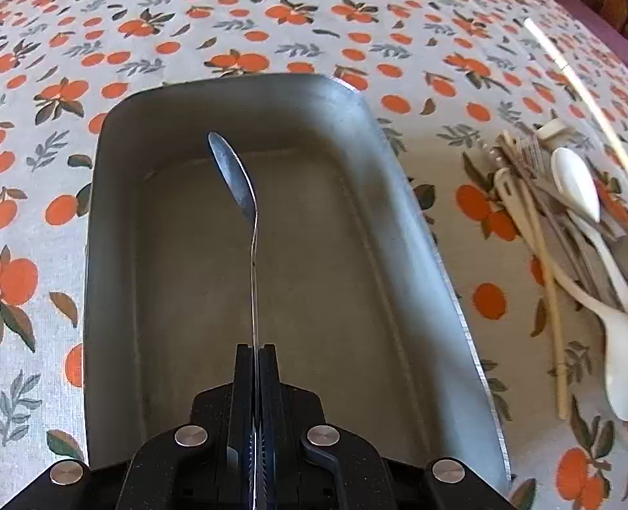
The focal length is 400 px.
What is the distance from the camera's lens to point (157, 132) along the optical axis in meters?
0.186

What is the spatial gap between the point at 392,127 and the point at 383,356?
0.154 meters

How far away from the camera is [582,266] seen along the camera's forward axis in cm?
21.8

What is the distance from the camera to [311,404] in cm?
9.5

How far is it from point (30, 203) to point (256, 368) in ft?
0.596

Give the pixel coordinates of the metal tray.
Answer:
[420, 230]

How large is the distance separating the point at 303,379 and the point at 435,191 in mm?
135

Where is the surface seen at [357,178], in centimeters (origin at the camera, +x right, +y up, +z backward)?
(2.3, 4.0, -20.7)

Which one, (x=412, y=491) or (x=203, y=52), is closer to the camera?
(x=412, y=491)

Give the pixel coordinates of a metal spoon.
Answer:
(235, 180)

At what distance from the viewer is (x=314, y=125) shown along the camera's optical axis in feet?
0.689

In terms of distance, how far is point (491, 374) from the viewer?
0.574 feet

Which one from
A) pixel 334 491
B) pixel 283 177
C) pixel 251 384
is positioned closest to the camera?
pixel 334 491

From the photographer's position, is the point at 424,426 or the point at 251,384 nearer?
the point at 251,384

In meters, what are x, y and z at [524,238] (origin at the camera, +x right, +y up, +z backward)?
(0.130, 0.010, -0.220)

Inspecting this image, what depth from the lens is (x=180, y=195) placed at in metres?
0.200

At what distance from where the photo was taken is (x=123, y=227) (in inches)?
6.58

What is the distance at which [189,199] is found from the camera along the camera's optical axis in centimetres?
20.0

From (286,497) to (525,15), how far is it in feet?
2.101
